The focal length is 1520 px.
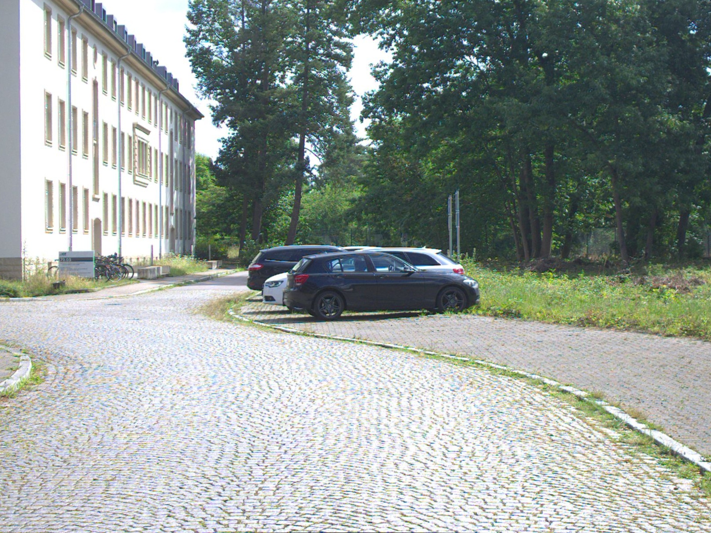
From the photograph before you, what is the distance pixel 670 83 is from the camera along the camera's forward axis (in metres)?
68.1

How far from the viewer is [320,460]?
35.5 feet

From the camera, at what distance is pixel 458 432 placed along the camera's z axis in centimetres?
1272

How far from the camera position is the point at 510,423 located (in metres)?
13.4

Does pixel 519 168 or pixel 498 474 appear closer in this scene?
pixel 498 474

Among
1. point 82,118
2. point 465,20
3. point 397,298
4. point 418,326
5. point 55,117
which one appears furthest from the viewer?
point 465,20

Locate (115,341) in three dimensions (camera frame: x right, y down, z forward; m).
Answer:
(-3.96, 1.24, 25.11)

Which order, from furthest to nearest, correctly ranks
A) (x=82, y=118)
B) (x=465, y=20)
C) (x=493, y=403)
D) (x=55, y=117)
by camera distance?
(x=465, y=20) → (x=82, y=118) → (x=55, y=117) → (x=493, y=403)

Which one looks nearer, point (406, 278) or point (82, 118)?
point (406, 278)

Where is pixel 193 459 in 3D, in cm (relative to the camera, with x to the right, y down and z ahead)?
(-116, 137, 1083)

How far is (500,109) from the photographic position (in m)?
74.3

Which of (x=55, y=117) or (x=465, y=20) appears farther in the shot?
(x=465, y=20)

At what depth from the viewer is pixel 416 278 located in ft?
107

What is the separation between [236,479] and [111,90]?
6621 centimetres

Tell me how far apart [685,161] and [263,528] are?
63.0 m

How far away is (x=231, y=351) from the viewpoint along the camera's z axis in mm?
22556

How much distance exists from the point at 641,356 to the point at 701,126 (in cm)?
4747

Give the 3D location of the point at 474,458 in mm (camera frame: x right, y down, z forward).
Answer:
(875, 1396, 11174)

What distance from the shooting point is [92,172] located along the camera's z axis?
226ft

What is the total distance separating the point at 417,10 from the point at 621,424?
64639mm

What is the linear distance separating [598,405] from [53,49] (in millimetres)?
48347

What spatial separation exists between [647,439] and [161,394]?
220 inches

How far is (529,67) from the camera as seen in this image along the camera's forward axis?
7600 cm
